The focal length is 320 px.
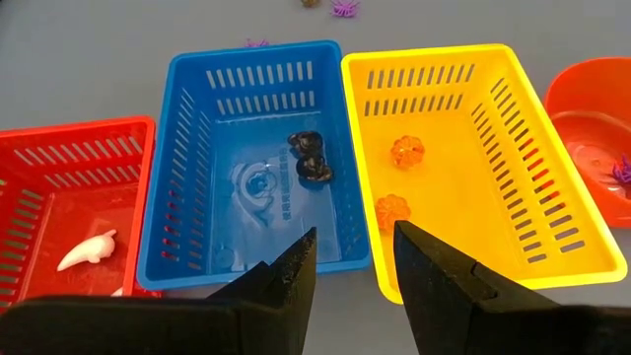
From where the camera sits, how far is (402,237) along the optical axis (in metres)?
0.092

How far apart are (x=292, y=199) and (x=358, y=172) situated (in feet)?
0.227

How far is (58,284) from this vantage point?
19.8 cm

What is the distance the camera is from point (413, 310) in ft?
0.281

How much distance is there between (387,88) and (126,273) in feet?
0.629

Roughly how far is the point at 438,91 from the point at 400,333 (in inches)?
6.51

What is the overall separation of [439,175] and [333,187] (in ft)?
0.249

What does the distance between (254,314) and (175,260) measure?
149mm

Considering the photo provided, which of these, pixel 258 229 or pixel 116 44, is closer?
pixel 258 229

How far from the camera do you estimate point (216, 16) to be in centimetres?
31.4

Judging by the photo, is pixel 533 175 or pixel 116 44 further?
pixel 116 44

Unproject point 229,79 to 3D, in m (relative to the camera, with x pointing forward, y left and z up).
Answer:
(0.226, 0.063, 0.072)

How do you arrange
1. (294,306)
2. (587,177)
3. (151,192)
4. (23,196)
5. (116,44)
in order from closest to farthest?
(294,306) → (151,192) → (587,177) → (23,196) → (116,44)

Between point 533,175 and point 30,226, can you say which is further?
point 30,226

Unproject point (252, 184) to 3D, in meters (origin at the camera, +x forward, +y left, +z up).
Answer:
(0.227, 0.047, -0.003)

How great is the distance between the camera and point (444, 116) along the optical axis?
0.811 feet

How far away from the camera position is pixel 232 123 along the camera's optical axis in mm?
251

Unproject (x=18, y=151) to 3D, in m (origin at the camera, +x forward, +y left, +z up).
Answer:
(0.193, 0.183, 0.018)

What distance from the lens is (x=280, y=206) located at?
0.719 ft

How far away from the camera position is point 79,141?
19.3 centimetres

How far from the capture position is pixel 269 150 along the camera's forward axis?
24.0 centimetres

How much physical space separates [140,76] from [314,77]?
0.533 feet

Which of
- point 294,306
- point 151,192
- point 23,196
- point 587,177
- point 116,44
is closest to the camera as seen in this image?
point 294,306
